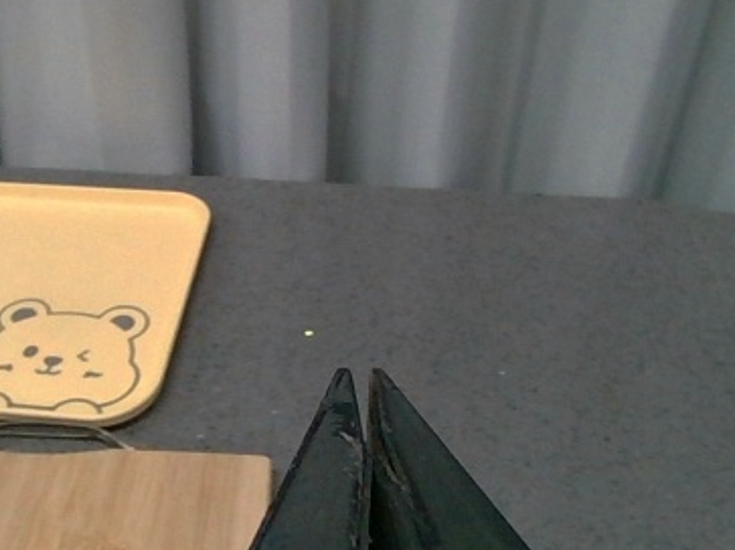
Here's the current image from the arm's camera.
Say the depth of pixel x=39, y=482. Tell me briefly.
Answer:
The picture puts pixel x=39, y=482 at a depth of 0.381 m.
Find the depth of pixel x=173, y=257. Tell me briefly.
Answer:
Pixel x=173, y=257 appears at a camera distance of 0.555 m.
I wonder if pixel x=383, y=429 is further away from the camera than pixel x=79, y=265.
Answer:
no
What is the depth value of pixel x=250, y=257? Answer in a sentence.
Answer:
From the viewpoint of this photo, pixel x=250, y=257 is 0.567 m away.
Determine the distance from pixel x=39, y=482 to pixel x=383, y=429. Tell me briefly.
Answer:
The distance separating pixel x=39, y=482 and pixel x=383, y=429 is roughly 0.345 m.
What's the range from the camera to pixel x=156, y=134? Answer in a sentence.
Answer:
As far as I can tell, pixel x=156, y=134 is 0.620 m from the camera.
Depth of pixel x=673, y=205 from the viewer? Tell me briefly.
Answer:
The camera is separated from pixel x=673, y=205 by 0.666 m.
